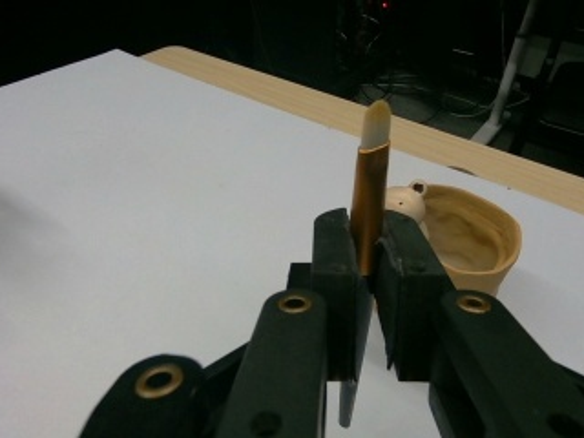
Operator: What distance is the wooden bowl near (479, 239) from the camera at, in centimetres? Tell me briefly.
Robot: In this image, the depth of the wooden bowl near (479, 239) is roughly 24 cm.
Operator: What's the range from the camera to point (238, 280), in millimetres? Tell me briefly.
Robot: The depth of point (238, 280) is 296 mm.
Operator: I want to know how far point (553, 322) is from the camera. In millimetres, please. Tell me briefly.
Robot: Relative to the camera, point (553, 322) sits at a depth of 251 mm.
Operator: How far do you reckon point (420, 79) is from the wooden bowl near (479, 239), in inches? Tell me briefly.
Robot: The straight-line distance between point (420, 79) and the wooden bowl near (479, 239) is 77 in.
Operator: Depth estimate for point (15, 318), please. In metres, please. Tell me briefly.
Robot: The z-distance from the camera to point (15, 318) is 0.28 m.
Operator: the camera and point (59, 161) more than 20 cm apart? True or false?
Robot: True
